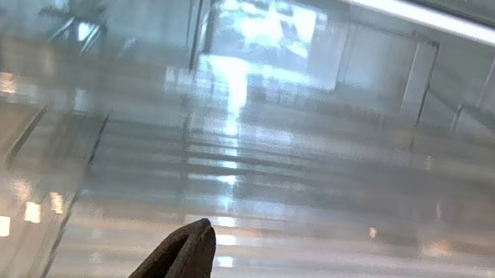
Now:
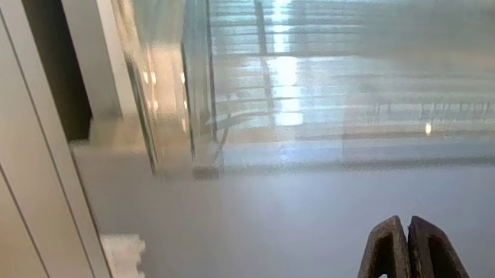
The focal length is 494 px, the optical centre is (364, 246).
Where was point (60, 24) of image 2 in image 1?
out of view
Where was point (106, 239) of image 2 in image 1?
out of view
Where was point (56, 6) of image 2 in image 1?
out of view
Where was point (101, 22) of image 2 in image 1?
out of view
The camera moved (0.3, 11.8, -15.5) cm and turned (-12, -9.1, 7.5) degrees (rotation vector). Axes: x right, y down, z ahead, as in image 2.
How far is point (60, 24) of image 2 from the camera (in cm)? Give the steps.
In image 1: out of view, so can't triangulate
Depth ≈ 43.3 cm
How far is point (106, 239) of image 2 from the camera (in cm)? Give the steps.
In image 1: out of view, so can't triangulate
Depth ≈ 48.1 cm
